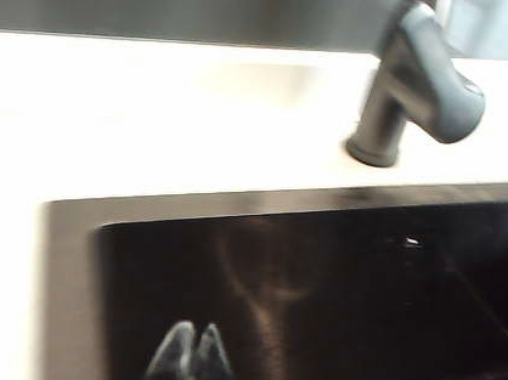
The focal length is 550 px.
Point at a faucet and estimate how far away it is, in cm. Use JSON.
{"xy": [417, 86], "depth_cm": 35.3}
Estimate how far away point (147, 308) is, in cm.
33.6
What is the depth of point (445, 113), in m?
0.340
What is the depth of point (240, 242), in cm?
33.8
